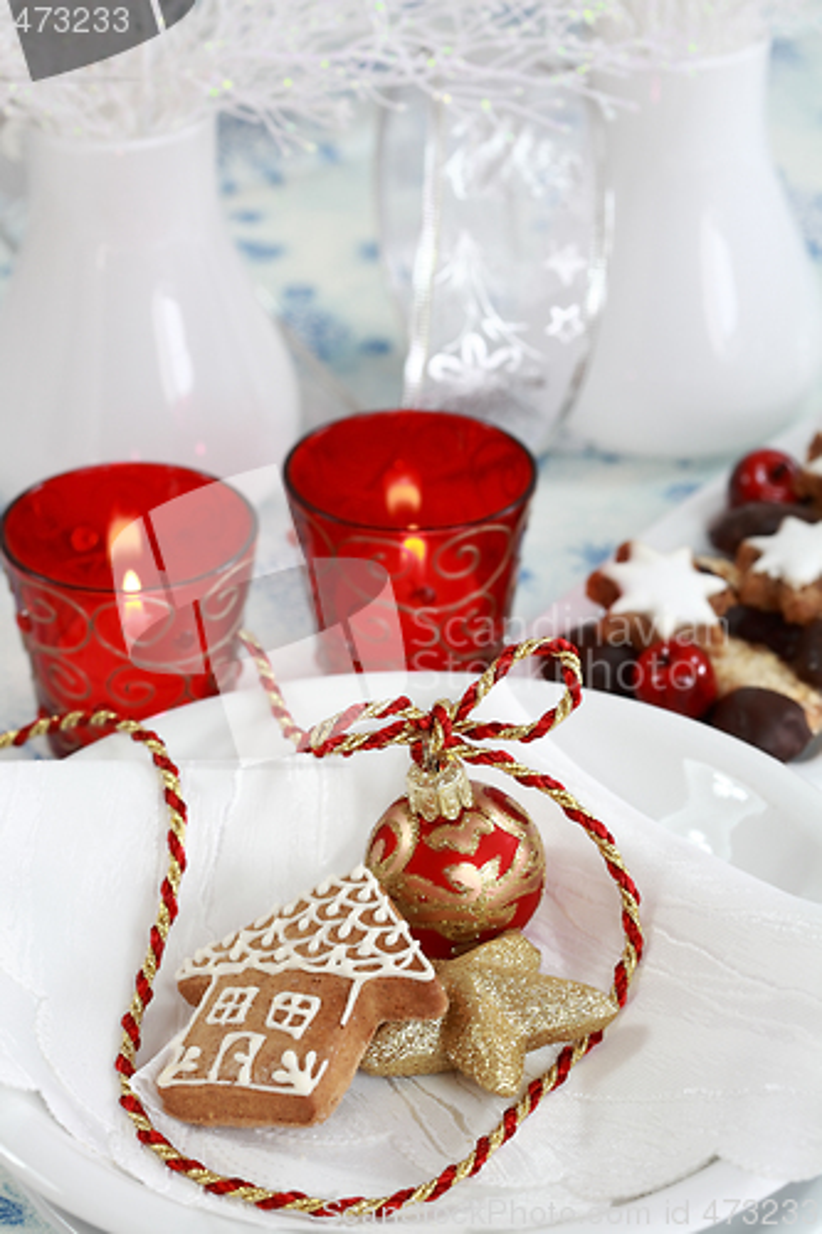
**Between the red christmas bauble located at (x=460, y=869) and the red glass votive holder located at (x=413, y=536), which is further from where the shot was taken?
A. the red glass votive holder
B. the red christmas bauble**
A. the red glass votive holder

**How long does the gold star ornament located at (x=489, y=1018) measure from end to end?
A. 26 mm
B. 102 mm
C. 202 mm
D. 51 mm**
D. 51 mm

**Before the grasp: does the red glass votive holder located at (x=413, y=536) fit within a 30 mm grip aperture?
A. Yes
B. No**
B. No

**width of the red christmas bauble located at (x=460, y=869)?
A. 60 mm
B. 38 mm**
B. 38 mm

**Camera-to-gold star ornament located at (x=489, y=1018) range?
A. 407 mm
B. 1120 mm
C. 1859 mm
D. 675 mm**
A. 407 mm

**What distance separates the gold star ornament located at (x=489, y=1018) from the red christmas bauble located at (x=460, y=869)?
A. 52 mm
B. 36 mm
C. 77 mm**
B. 36 mm

